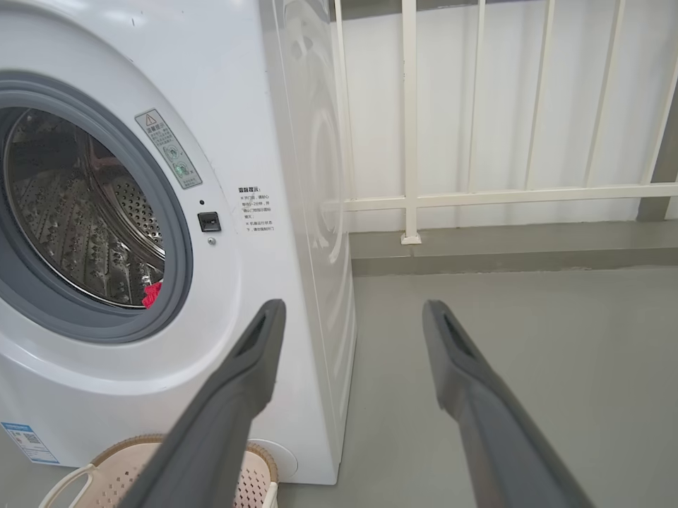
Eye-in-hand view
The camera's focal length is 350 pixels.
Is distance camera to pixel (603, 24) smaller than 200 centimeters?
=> yes
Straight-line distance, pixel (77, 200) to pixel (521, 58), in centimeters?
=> 131.5 centimeters
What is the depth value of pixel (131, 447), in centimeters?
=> 51.5 centimeters
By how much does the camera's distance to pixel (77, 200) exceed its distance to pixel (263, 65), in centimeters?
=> 43.6 centimeters
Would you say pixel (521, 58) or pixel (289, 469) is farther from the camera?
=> pixel (521, 58)
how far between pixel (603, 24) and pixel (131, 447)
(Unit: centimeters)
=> 160.4 centimeters
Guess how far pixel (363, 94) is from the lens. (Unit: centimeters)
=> 124.7 centimeters
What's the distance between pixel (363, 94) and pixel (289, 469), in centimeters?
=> 116.4 centimeters
